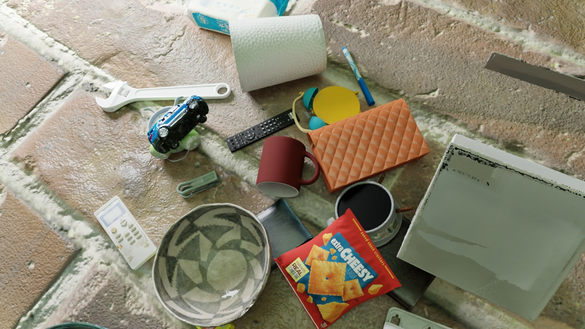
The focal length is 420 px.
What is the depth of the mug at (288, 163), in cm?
69.9
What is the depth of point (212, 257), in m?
0.59
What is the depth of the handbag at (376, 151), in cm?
70.6
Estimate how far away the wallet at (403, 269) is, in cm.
64.4
